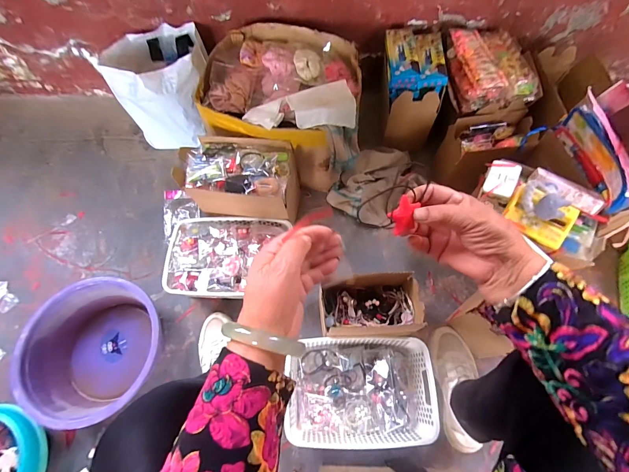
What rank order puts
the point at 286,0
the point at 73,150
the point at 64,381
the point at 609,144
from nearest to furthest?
the point at 609,144
the point at 64,381
the point at 286,0
the point at 73,150

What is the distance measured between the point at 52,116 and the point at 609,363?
1.446 m

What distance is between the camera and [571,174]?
0.711 metres

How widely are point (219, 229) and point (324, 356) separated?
15.67 inches

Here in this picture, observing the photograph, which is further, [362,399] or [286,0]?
[286,0]

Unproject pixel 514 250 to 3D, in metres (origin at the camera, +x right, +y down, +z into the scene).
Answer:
(0.185, 0.013, 0.288)

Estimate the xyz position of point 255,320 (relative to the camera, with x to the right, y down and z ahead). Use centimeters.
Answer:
(-4.8, 6.9, 25.5)

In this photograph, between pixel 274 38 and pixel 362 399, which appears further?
pixel 274 38

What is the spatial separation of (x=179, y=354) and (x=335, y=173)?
0.593 metres

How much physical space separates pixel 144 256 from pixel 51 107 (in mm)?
670

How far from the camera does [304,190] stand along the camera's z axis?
3.023 ft

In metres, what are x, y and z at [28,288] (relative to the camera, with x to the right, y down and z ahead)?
(-0.747, 0.138, 0.816)

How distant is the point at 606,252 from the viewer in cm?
85.3

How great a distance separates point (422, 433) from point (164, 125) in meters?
1.018

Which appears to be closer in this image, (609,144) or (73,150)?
(609,144)

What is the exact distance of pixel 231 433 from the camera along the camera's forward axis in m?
0.229

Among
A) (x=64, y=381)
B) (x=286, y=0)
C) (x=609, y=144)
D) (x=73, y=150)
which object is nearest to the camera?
(x=609, y=144)

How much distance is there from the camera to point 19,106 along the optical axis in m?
1.052

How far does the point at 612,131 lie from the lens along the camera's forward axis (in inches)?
23.75

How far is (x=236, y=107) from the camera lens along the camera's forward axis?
2.461 ft

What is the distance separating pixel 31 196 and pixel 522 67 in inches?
56.35

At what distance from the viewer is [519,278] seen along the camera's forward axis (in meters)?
0.288

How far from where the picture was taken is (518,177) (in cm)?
66.7
